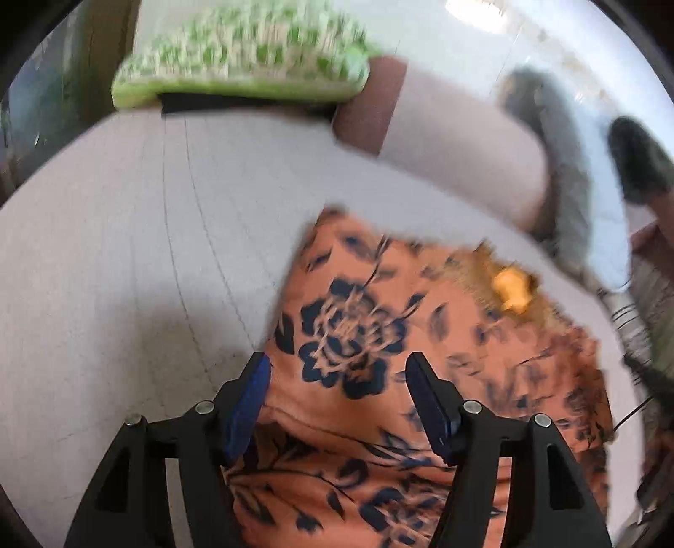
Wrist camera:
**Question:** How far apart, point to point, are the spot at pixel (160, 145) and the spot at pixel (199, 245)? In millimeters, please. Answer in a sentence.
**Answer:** The straight-line distance between the spot at pixel (160, 145) and the spot at pixel (199, 245) is 265 mm.

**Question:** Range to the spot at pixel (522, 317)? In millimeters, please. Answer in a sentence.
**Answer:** Seen from the camera, the spot at pixel (522, 317) lies at a depth of 250 mm.

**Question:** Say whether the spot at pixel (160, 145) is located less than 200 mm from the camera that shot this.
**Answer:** nope

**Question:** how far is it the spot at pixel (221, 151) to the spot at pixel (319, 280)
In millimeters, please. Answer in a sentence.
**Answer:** In the real scene, the spot at pixel (221, 151) and the spot at pixel (319, 280) are separated by 277 mm, point to point.

